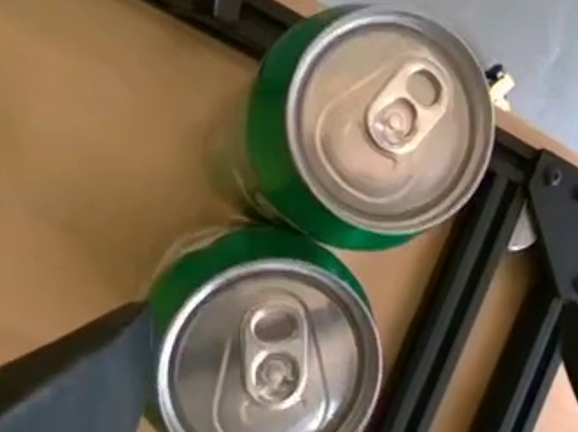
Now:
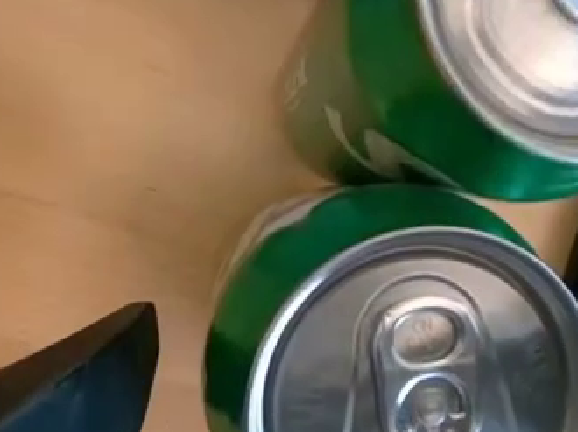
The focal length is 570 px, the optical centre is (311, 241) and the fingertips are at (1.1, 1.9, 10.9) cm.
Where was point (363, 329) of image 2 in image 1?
[236, 320]
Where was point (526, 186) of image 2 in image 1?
[349, 241]
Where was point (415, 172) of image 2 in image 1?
[285, 223]
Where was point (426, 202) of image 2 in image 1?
[288, 244]
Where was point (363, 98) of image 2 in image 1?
[254, 173]
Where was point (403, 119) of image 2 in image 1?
[276, 193]
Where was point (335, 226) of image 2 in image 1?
[227, 252]
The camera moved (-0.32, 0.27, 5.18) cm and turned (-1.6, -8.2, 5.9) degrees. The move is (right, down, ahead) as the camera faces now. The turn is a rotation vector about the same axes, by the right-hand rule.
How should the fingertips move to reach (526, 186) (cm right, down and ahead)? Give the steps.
Same point in image 1: (349, 241)
Lens distortion: small
Without the rotation = (349, 241) rotated by (1.6, 8.2, -5.9) degrees = (431, 217)
Parallax in x = 431 − 526 = -95 px
Pixels from centre = 431 − 311 = 120 px
Depth = (focal length × move right − pixels from centre × move ahead) / parallax = (570 × (-0.32) − 120 × 5.18) / (-95) = (-182.4 − 621.6) / (-95) = -804 / (-95) = 8.5 cm
Right of the camera = (x − centre x) × depth / focal length = (526 − 311) × 8.5 / 570 = 3.2 cm
Down from the camera = (y − centre y) × depth / focal length = (186 − 241) × 8.5 / 570 = -0.8 cm
From the fingertips = (right, down, depth) − fingertips = (3.2, -0.8, 8.5) − (1.1, 1.9, 10.9) = (2.1, -2.7, -2.4) cm
Between the fingers? no
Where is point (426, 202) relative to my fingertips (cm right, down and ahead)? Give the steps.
Same point in image 1: (288, 244)
Lens distortion: small
Without the rotation = (288, 244) rotated by (1.6, 8.2, -5.9) degrees = (369, 226)
Parallax in x = 369 − 426 = -57 px
Pixels from centre = 369 − 311 = 58 px
Depth = (focal length × move right − pixels from centre × move ahead) / parallax = (570 × (-0.32) − 58 × 5.18) / (-57) = (-182.4 − 300.44) / (-57) = -482.84 / (-57) = 8.5 cm
Right of the camera = (x − centre x) × depth / focal length = (426 − 311) × 8.5 / 570 = 1.7 cm
Down from the camera = (y − centre y) × depth / focal length = (202 − 241) × 8.5 / 570 = -0.6 cm
From the fingertips = (right, down, depth) − fingertips = (1.7, -0.6, 8.5) − (1.1, 1.9, 10.9) = (0.6, -2.5, -2.4) cm
Between the fingers? no
